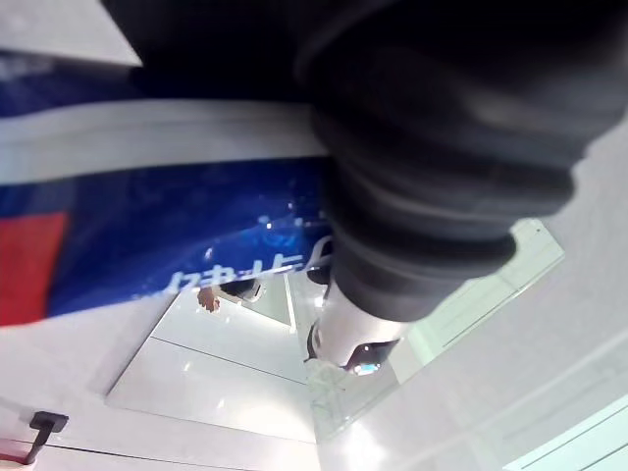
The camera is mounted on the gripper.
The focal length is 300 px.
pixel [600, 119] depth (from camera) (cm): 8.9
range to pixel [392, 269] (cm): 10.3
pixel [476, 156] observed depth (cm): 9.6
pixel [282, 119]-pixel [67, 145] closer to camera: pixel [67, 145]
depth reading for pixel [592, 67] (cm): 7.7
